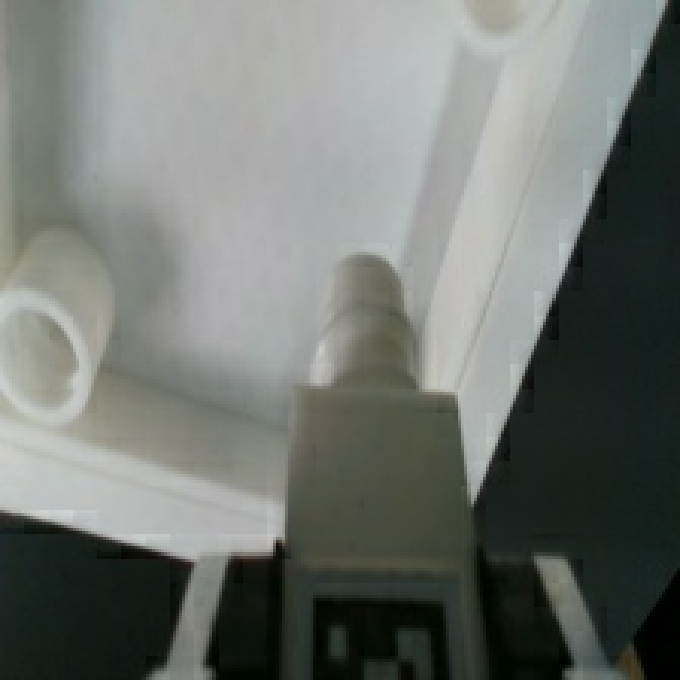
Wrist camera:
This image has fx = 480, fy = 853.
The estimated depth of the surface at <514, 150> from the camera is 145 millimetres.
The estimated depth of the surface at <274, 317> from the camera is 190 millimetres.
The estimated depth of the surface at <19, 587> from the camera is 239 millimetres.
